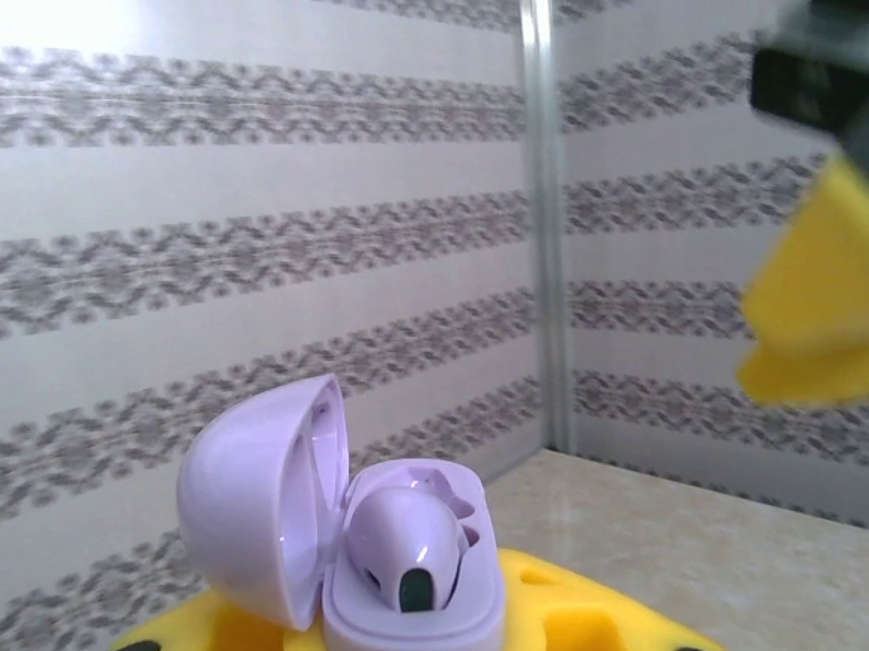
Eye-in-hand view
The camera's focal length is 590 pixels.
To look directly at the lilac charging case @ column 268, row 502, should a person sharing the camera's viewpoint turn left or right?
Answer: Left.
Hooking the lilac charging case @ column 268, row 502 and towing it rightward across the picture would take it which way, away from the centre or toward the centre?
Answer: Toward the centre.
